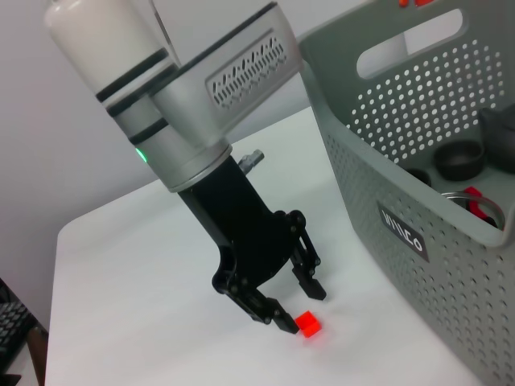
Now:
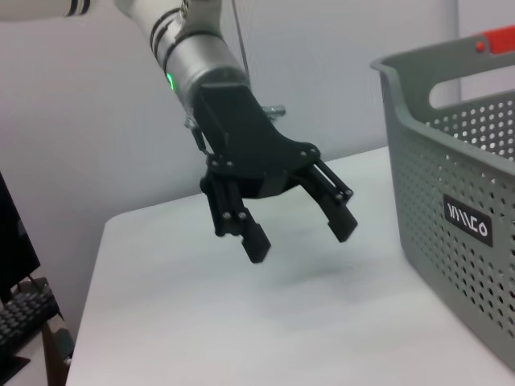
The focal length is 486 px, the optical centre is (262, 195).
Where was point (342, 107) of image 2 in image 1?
hidden
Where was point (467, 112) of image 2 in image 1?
[400, 75]
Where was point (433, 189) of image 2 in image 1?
[366, 191]
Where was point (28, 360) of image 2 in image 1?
[19, 376]
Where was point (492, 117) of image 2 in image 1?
[427, 73]
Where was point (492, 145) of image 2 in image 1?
[433, 102]
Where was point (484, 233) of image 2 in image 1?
[419, 248]
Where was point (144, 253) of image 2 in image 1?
[100, 268]
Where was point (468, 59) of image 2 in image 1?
[392, 18]
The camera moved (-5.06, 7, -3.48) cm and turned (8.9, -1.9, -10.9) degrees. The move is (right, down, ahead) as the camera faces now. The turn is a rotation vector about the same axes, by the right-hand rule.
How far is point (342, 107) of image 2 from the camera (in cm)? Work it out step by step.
Same point in image 1: hidden, so can't triangulate
Depth: about 79.4 cm
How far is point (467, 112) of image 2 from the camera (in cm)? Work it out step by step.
Same point in image 1: (400, 75)
Lens distortion: small
With the camera's turn undone = (400, 75) rotated by (-8.9, 1.9, 10.9) degrees = (427, 181)
Shift in y = 181 - 112 = 69 px
Pixels from centre = 181 - 195 = -14 px
Depth = (focal length * move down - pixels from centre * move ahead) / shift = (486 * 7 - (-14) * (-3.48)) / 69 = (3402 - 48.72) / 69 = 3353.28 / 69 = 48.6 cm
